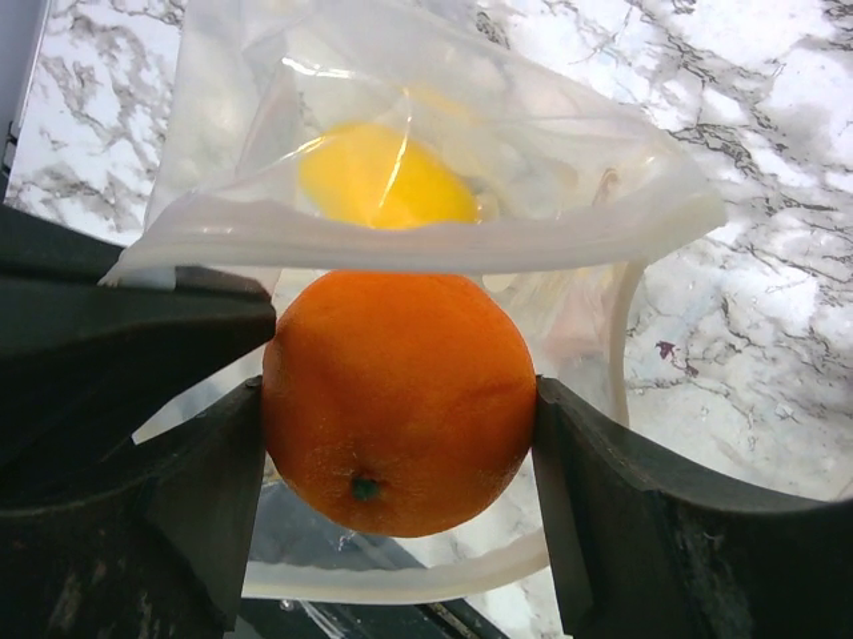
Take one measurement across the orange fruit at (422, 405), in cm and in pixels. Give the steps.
Actual size ≈ 6.6 cm
Edge pixels: (261, 399), (533, 410)
Apparent size = √((533 - 261)² + (410 - 399)²) = 272 px
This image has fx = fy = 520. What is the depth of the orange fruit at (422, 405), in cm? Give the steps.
Distance = focal length × actual size / apparent size = 520 × 6.6 / 272 = 12.6 cm
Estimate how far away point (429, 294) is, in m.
0.12
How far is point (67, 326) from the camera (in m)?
0.08
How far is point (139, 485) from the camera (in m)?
0.08
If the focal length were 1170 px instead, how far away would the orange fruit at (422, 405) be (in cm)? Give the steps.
Distance = focal length × actual size / apparent size = 1170 × 6.6 / 272 = 28.4 cm
